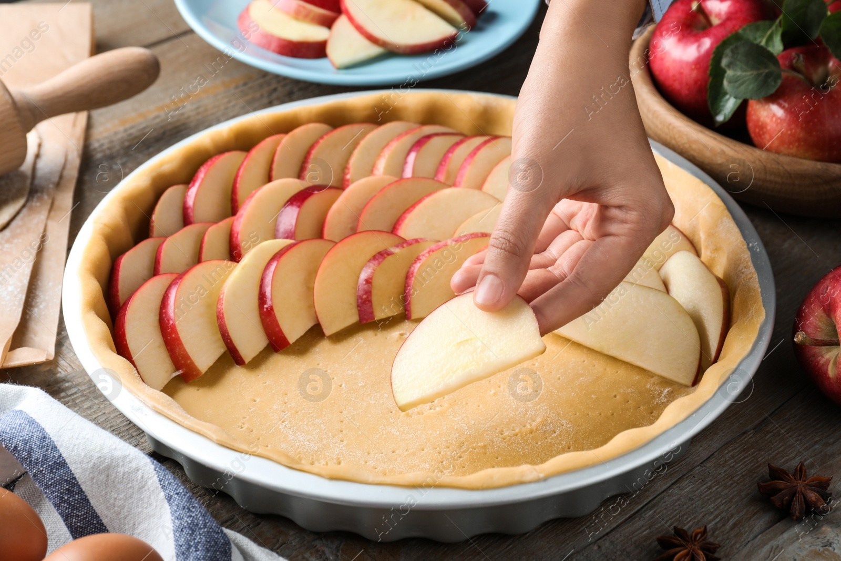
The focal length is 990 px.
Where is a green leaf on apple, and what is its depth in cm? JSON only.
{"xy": [750, 71], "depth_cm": 46.3}
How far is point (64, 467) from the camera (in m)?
0.357
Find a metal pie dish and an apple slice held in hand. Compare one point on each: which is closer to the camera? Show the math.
Metal pie dish: pixel (426, 500), depth: about 34.6 cm
Apple slice held in hand: pixel (462, 349), depth: about 38.5 cm
Comparison: 34.6 < 38.5
Answer: metal pie dish
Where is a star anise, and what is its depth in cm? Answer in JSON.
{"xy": [797, 491], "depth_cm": 37.4}
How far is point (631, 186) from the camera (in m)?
0.379
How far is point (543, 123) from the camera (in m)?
0.374
